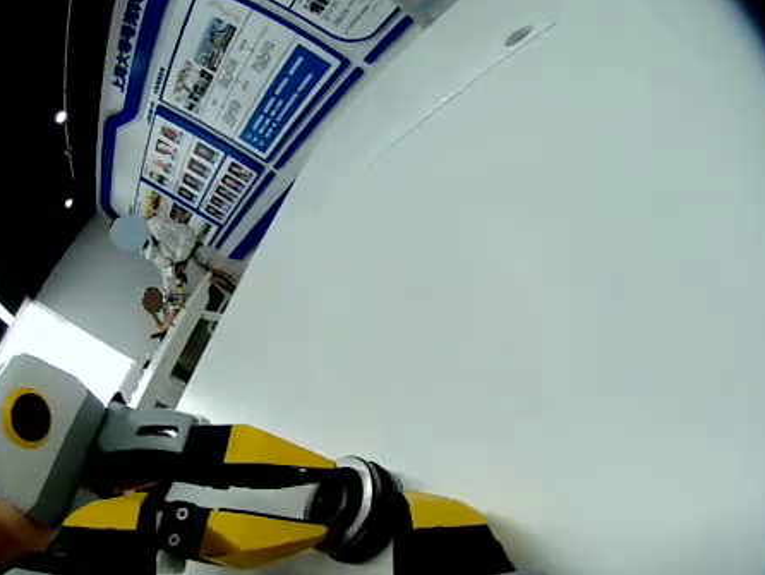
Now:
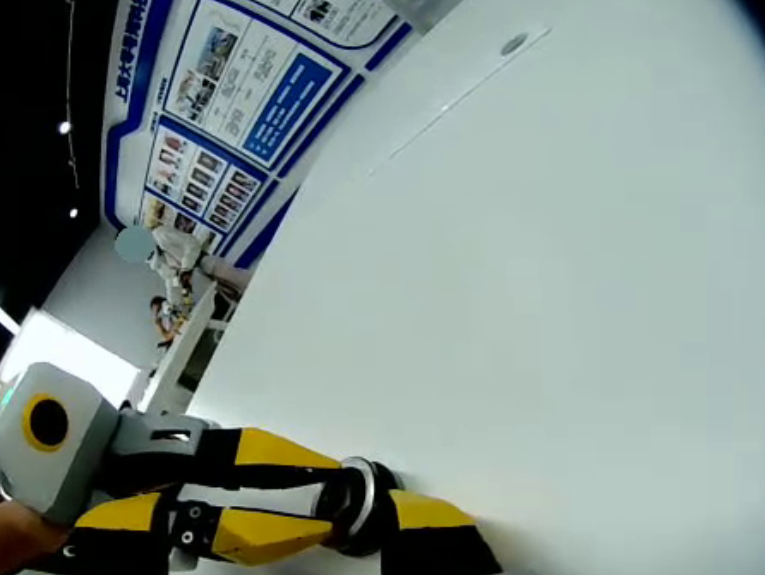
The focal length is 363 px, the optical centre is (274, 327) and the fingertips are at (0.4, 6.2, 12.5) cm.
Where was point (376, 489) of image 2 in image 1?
[374, 490]
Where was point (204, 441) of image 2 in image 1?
[192, 438]
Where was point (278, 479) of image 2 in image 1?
[270, 479]
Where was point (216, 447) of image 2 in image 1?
[205, 444]
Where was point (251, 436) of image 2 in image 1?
[241, 433]
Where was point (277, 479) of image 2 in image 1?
[268, 479]
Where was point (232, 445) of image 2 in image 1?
[221, 442]
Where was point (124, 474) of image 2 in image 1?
[109, 472]
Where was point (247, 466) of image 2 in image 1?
[238, 464]
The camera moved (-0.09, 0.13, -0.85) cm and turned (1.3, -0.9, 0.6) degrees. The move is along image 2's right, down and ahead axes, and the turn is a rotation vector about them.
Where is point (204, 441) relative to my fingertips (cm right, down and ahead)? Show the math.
In image 1: (192, 438)
Lens distortion: too large to triangulate
Estimated depth ≈ 16.6 cm
Right of the camera ≈ -3.3 cm
Down from the camera ≈ 5.5 cm
From the fingertips = (right, down, depth) - fingertips = (-3.3, 5.5, 16.6) - (0.4, 6.2, 12.5) = (-3.7, -0.7, 4.1) cm
Between the fingers? no
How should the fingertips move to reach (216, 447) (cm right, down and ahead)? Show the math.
In image 1: (205, 444)
Lens distortion: small
Without the rotation = (205, 444) rotated by (-1.3, 0.9, -0.6) degrees = (212, 454)
Shift in y = 454 - 447 = 7 px, too small to triangulate
Estimated depth ≈ 16.1 cm
Right of the camera ≈ -2.7 cm
Down from the camera ≈ 5.6 cm
From the fingertips = (right, down, depth) - fingertips = (-2.7, 5.6, 16.1) - (0.4, 6.2, 12.5) = (-3.1, -0.6, 3.6) cm
Between the fingers? no
